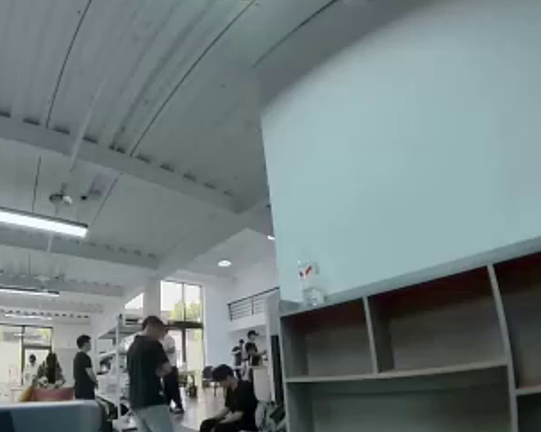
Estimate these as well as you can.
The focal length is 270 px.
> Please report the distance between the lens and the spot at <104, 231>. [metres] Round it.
3.18 m
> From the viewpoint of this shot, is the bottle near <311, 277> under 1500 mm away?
Yes
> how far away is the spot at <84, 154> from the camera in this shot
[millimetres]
1940 mm
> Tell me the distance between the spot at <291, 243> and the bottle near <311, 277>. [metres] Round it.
0.26 m
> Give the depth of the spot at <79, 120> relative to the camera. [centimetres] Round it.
183 cm
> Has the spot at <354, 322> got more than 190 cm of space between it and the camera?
No
